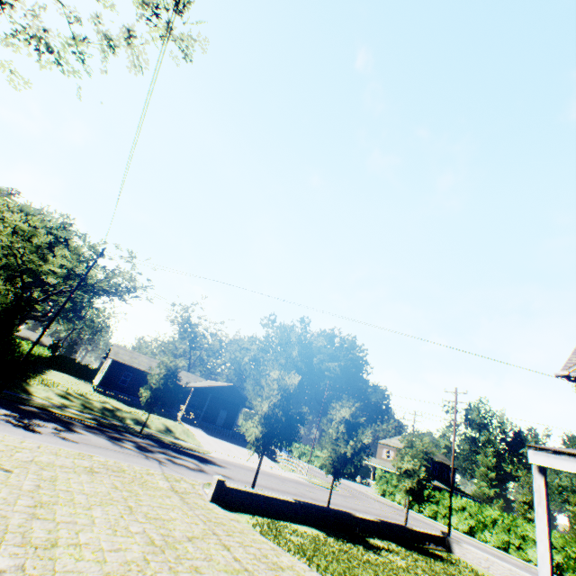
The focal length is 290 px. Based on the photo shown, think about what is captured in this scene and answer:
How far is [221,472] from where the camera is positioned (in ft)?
63.5

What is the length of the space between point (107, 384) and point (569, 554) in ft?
167

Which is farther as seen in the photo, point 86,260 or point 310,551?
point 86,260

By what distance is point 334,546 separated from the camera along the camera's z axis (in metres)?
11.9

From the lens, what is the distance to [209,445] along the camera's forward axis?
29719mm

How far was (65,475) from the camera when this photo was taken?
9578mm

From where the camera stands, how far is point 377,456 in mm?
57750

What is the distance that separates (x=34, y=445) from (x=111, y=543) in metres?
9.12

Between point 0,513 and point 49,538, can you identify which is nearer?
point 49,538

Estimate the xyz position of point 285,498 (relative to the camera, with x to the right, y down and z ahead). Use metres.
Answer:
(-0.11, 10.48, 14.37)

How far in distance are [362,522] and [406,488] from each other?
321 inches

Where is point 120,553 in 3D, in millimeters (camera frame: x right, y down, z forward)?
(-3087, 4875, 5297)

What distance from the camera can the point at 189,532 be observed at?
7590 mm

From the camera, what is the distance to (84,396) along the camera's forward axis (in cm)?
2825

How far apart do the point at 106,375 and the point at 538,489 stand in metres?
42.6

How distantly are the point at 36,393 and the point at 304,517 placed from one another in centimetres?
2337

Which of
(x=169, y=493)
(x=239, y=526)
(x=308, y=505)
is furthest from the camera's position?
(x=308, y=505)

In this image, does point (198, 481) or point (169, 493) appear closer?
point (169, 493)

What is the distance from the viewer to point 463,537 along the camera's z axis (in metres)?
29.5

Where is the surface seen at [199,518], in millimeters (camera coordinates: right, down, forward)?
(-2823, 7352, 9172)

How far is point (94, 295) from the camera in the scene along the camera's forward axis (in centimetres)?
2908

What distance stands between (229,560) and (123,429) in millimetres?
19278

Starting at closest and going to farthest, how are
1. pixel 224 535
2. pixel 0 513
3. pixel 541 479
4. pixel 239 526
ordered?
pixel 0 513, pixel 541 479, pixel 224 535, pixel 239 526
